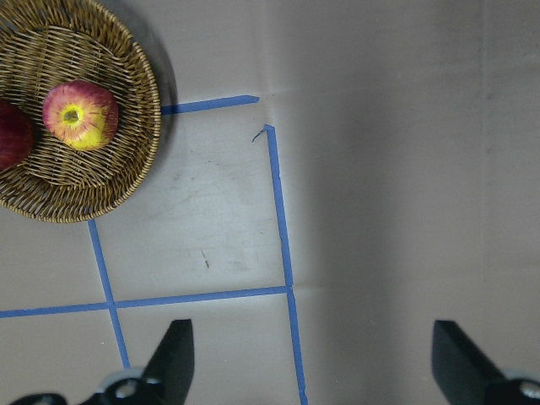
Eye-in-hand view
In terms of distance to the camera, which is greater: the spot at column 384, row 35 or the spot at column 255, row 312?

The spot at column 255, row 312

I'd like to know which is nearer the camera: the spot at column 348, row 55 or the spot at column 461, row 297.

The spot at column 348, row 55

What distance separates the spot at column 434, row 261 from the camera, in centimetres?

48.2 cm

What distance separates the spot at column 305, row 387 from the camera, in centimetres?

52.7 cm

From where this photo was taken, how far away is the spot at column 332, row 379, in centimetres?

52.3 cm

what is distance between the spot at column 332, row 379 and the spot at column 434, row 261
I need it in centimetres.

20.5 cm

